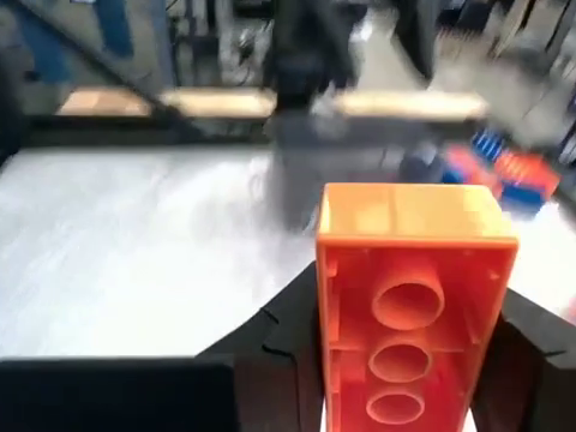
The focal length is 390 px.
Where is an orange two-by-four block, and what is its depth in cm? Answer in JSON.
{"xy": [418, 244], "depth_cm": 6.1}
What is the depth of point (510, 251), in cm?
6.2
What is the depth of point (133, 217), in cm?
43.7
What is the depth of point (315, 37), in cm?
26.9
